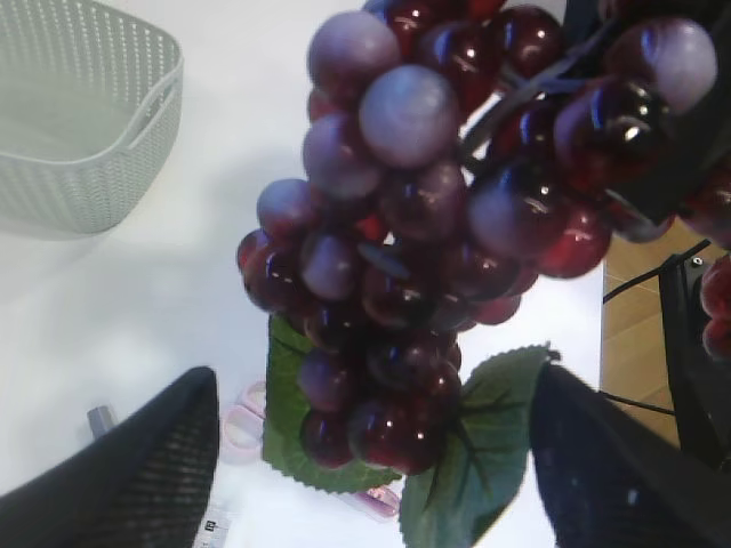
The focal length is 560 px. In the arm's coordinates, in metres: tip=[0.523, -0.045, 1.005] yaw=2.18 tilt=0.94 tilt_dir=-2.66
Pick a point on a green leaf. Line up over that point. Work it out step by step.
Green leaf: pixel (455, 501)
Where the gripper would land: (362, 426)
Gap right in the picture: about 0.020 m
Gap up in the picture: about -0.017 m
Picture right, in the arm's axes = (cos(yaw), sin(yaw)) = (cos(2.18), sin(2.18)) = (-0.572, 0.820)
Picture up, in the arm's axes = (-sin(yaw), cos(yaw)) = (-0.820, -0.572)
Move = gap right * picture right + gap up * picture up = 0.020 * (-0.572, 0.820) + (-0.017) * (-0.820, -0.572) = (0.003, 0.026) m
Target = tip + move = (0.523, -0.045) + (0.003, 0.026) = (0.526, -0.019) m
Distance to move = sqrt(0.003^2 + 0.026^2) = 0.026 m
Lined up before moving (within 0.02 m)? 0.026 >= 0.02, so no
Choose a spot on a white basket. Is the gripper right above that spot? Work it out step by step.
White basket: pixel (93, 74)
Where the gripper would land: (362, 426)
Gap right in the picture: about -0.191 m
Gap up in the picture: about 0.333 m
Picture right, in the arm's axes = (cos(yaw), sin(yaw)) = (cos(2.18), sin(2.18)) = (-0.572, 0.820)
Picture up, in the arm's axes = (-sin(yaw), cos(yaw)) = (-0.820, -0.572)
Move = gap right * picture right + gap up * picture up = -0.191 * (-0.572, 0.820) + 0.333 * (-0.820, -0.572) = (-0.164, -0.347) m
Target = tip + move = (0.523, -0.045) + (-0.164, -0.347) = (0.359, -0.392) m
Distance to move = sqrt((-0.164)^2 + (-0.347)^2) = 0.384 m
Lined up (within 0.02 m)? 0.384 >= 0.02, so no
